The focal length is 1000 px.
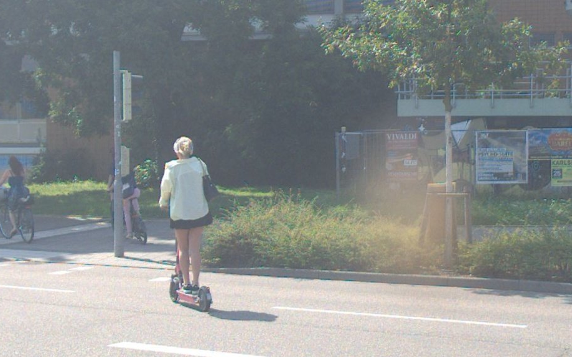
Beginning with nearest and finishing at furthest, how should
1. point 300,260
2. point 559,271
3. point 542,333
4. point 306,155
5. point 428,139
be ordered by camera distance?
point 542,333 < point 559,271 < point 300,260 < point 428,139 < point 306,155

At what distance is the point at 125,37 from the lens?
25.3 meters

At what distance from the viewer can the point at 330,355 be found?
28.3 feet

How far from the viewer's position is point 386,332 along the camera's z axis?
992cm

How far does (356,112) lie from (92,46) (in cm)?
994

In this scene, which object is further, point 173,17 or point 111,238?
point 173,17

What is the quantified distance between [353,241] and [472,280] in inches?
82.4

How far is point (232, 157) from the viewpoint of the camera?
1539 inches

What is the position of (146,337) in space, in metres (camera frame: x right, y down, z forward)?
(-1.32, 1.44, 9.55)

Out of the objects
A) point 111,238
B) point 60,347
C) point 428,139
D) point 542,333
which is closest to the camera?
point 60,347

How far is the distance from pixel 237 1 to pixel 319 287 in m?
14.1

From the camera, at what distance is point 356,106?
3319 cm

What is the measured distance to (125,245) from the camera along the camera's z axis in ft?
64.9

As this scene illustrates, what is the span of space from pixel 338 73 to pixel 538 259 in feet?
49.6

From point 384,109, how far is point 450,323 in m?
23.5

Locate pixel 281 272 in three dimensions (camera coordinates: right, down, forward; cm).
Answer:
(-8, 137, 1535)

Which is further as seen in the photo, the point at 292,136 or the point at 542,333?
the point at 292,136

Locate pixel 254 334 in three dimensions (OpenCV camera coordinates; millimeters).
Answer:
(-307, 1435, 9725)

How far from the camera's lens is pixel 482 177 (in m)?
23.8

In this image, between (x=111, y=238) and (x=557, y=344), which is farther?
(x=111, y=238)

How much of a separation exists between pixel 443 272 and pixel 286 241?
2.48 metres

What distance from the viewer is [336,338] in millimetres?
9587

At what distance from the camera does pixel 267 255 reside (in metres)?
15.6
